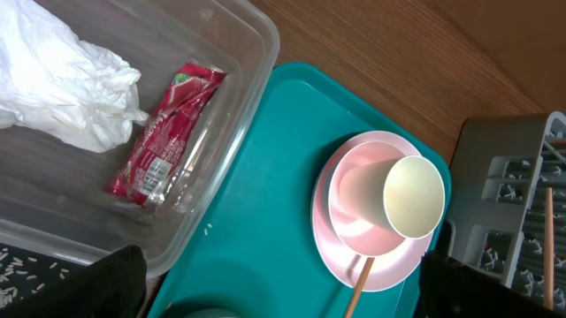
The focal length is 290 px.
Is 100 cm more than the distance from the fingertips to the grey dish rack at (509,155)? (Y/N)
Answer:
Y.
Along the approach axis only, how far from the fingertips to the red wrapper in centimeters? Digits only.
Answer:
15.0
how much left or right till im lined up with the white cup
(Unit: centimeters) Digits only. Positive means right.
Answer:
9.4
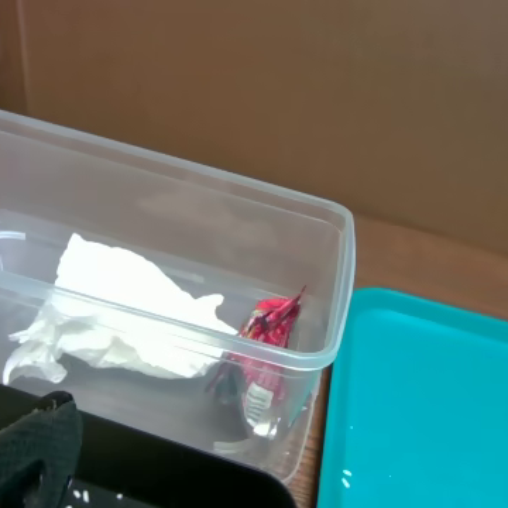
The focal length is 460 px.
Is 40 cm more than the distance from the fingertips to the white tissue at (146,294)? (Y/N)
Answer:
Y.
